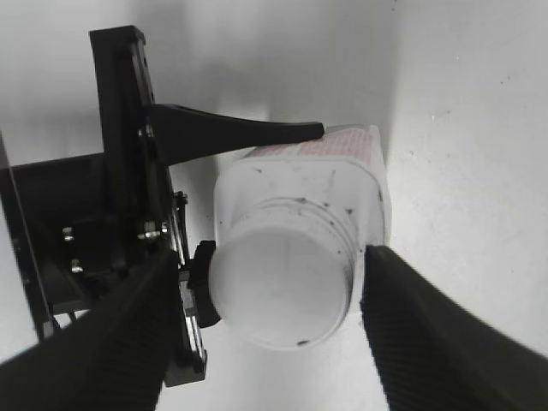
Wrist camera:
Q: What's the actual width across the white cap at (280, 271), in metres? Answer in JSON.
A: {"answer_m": 0.040}
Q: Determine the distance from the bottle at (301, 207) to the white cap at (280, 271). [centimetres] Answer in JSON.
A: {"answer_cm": 2.1}
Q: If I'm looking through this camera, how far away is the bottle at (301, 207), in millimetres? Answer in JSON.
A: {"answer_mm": 125}
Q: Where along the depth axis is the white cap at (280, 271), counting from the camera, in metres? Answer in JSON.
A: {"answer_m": 0.115}
